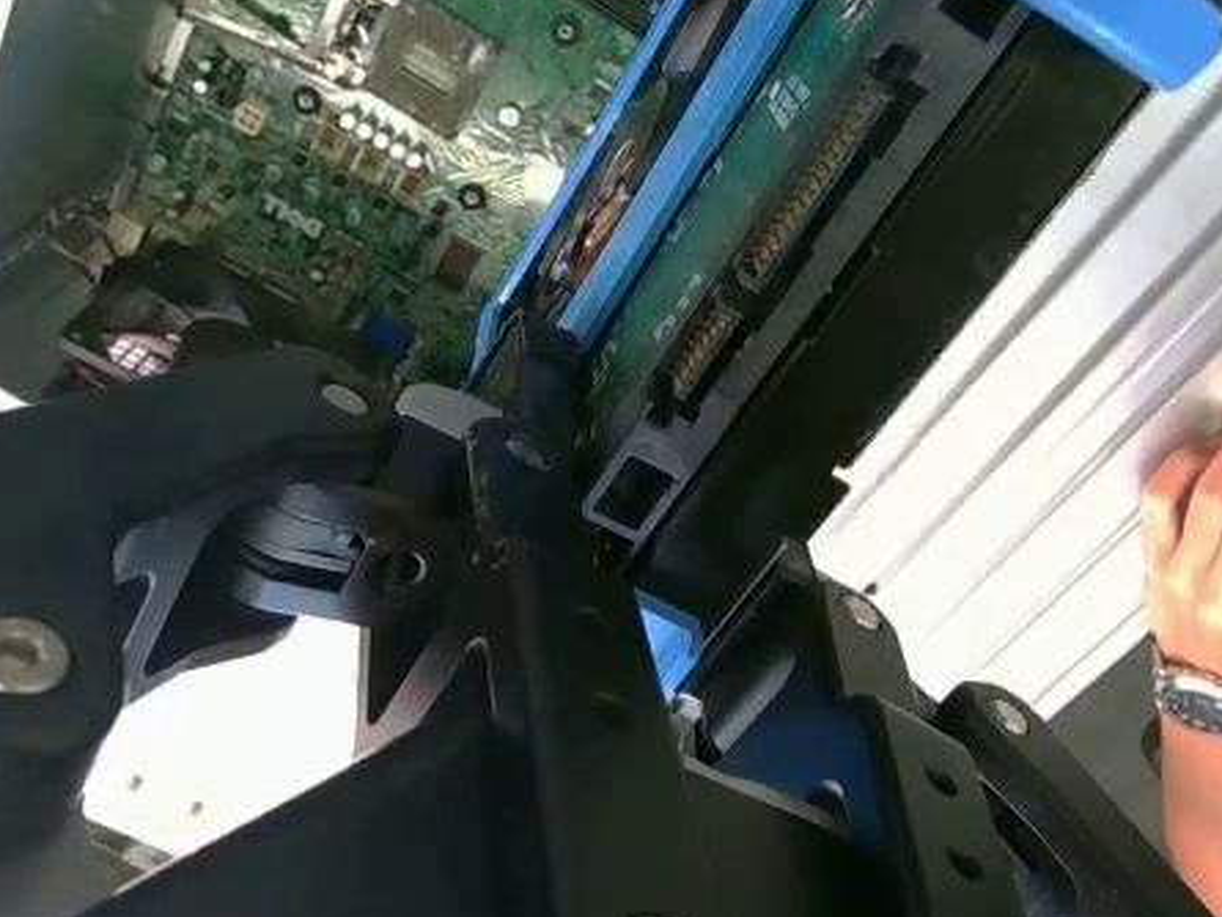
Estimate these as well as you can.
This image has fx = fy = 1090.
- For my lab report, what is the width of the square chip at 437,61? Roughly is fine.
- 0.04 meters
